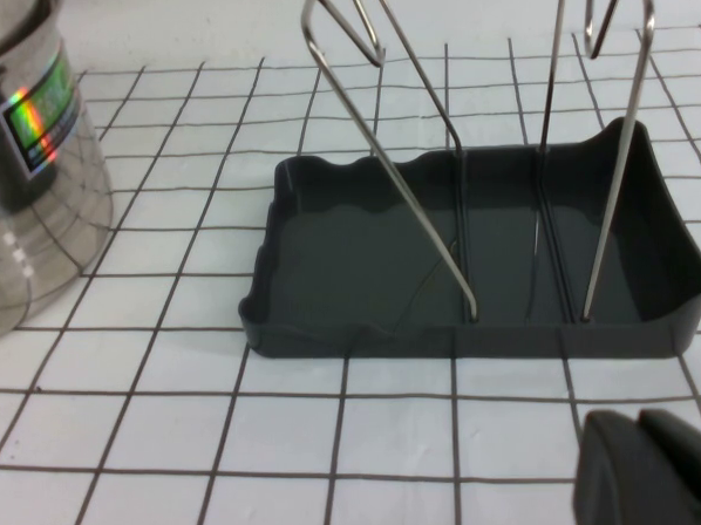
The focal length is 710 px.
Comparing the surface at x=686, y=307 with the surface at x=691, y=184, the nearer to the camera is the surface at x=686, y=307.
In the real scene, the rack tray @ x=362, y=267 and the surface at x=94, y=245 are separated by 14.9 cm, point to point.
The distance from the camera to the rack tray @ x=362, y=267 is 38.2 cm.
